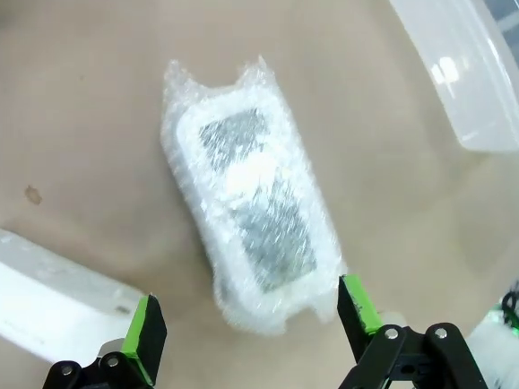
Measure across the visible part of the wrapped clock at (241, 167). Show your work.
True size ≈ 15.5 cm
Edges: (213, 87), (292, 315)
Apparent size = sqrt((292 - 213)^2 + (315 - 87)^2) = 241 px
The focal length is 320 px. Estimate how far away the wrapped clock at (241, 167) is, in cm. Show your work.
Distance from the camera = focal length * true size / apparent size = 320 * 15.5 / 241 = 20.6 cm
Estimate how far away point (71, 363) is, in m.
0.09
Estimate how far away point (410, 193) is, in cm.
26.8
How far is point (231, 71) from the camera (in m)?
0.24
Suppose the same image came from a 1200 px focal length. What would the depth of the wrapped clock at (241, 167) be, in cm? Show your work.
Distance from the camera = focal length * true size / apparent size = 1200 * 15.5 / 241 = 77.2 cm
